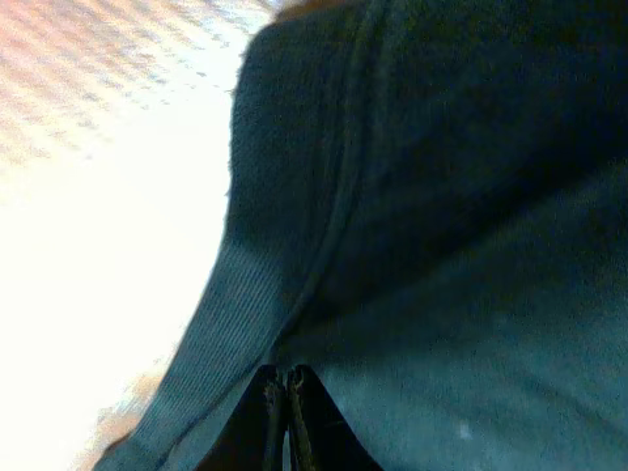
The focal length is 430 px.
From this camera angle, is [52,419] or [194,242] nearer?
[194,242]

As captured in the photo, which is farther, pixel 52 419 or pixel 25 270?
pixel 52 419

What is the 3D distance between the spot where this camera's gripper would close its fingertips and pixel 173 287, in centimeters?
3.4

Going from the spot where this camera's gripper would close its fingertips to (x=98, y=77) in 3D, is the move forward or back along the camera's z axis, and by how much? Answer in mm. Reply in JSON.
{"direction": "back", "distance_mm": 20}

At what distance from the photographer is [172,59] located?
7.2 centimetres

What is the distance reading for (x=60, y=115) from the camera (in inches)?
3.16

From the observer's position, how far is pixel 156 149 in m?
0.08

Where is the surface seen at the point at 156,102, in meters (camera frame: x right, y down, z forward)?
(-0.029, -0.024, 0.076)

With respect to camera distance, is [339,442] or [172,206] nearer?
[339,442]

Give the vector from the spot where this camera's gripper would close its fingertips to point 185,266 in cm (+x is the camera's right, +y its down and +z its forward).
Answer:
(-2.2, -2.7, 0.1)

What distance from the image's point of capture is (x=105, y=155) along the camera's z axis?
8.3cm

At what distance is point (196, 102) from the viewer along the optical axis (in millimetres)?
76

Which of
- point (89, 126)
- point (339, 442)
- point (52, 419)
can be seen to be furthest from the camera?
point (52, 419)

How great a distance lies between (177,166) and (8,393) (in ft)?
0.37

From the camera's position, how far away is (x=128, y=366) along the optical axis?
118 mm

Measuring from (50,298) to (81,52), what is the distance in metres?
0.07

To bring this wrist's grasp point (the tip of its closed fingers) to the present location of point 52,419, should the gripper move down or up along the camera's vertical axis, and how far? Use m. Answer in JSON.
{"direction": "down", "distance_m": 0.029}

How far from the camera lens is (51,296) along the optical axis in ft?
0.35

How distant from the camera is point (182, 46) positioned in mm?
71

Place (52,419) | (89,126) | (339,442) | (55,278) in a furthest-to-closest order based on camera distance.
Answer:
(52,419)
(55,278)
(89,126)
(339,442)

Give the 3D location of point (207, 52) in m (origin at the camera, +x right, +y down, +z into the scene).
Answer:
(-0.018, -0.031, 0.071)

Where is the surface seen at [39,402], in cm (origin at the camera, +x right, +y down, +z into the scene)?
(-9.1, 5.6, 13.5)

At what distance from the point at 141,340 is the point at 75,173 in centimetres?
4.8

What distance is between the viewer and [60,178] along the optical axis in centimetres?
8.8

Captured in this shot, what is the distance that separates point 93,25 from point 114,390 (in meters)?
0.10

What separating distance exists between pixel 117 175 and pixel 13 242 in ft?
0.13

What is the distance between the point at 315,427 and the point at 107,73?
7.0 centimetres
